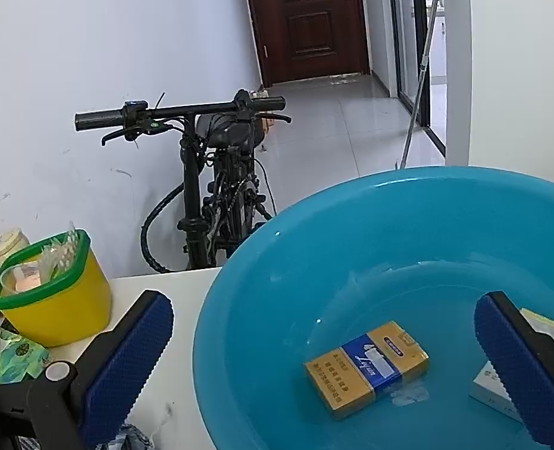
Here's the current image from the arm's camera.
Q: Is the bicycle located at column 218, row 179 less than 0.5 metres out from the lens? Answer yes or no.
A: No
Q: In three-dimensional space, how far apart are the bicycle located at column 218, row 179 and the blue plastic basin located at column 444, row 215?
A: 0.935 metres
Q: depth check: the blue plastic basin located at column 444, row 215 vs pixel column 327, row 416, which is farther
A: The blue plastic basin located at column 444, row 215
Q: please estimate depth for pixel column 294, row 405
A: 0.251 metres
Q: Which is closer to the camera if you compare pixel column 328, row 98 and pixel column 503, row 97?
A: Pixel column 503, row 97
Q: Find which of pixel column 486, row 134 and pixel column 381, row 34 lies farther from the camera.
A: Pixel column 381, row 34
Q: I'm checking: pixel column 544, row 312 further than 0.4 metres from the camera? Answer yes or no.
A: No
